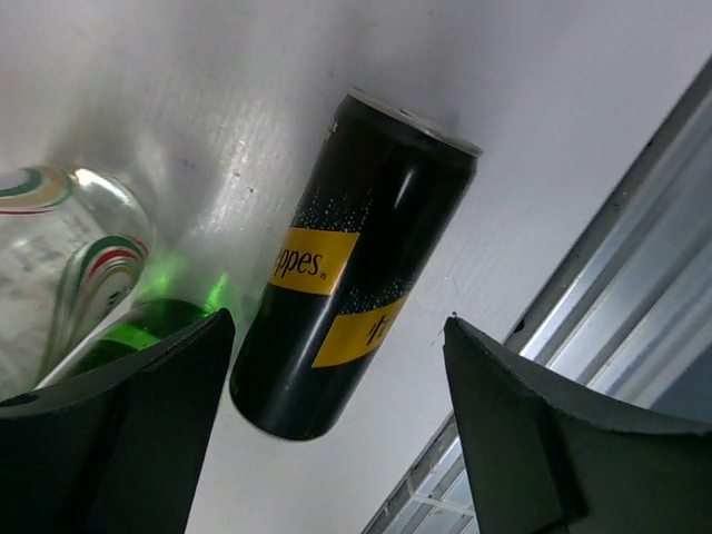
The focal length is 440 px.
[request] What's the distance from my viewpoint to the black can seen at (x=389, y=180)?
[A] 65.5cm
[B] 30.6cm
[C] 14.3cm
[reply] [C] 14.3cm
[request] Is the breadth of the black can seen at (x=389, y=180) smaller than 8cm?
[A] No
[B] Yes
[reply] [B] Yes
